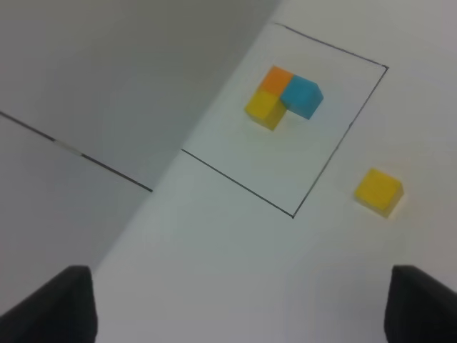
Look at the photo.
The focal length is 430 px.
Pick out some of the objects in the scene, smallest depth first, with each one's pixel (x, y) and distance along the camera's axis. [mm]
- yellow cube: [379, 191], 518 mm
- blue cube: [302, 96], 599 mm
- yellow cube: [266, 108], 619 mm
- orange cube: [276, 80], 624 mm

